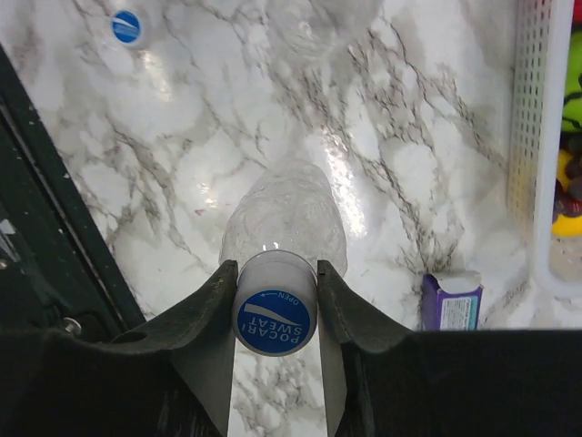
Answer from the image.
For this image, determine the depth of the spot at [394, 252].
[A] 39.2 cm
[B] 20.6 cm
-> [A]
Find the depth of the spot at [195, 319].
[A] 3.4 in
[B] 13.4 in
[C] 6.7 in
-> [A]
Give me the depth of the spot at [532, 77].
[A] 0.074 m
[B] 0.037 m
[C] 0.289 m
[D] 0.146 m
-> [C]
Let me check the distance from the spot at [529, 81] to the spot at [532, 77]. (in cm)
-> 0.8 cm
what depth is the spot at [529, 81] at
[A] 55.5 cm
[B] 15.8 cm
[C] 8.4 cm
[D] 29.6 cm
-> [D]
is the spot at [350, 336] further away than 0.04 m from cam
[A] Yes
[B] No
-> [A]
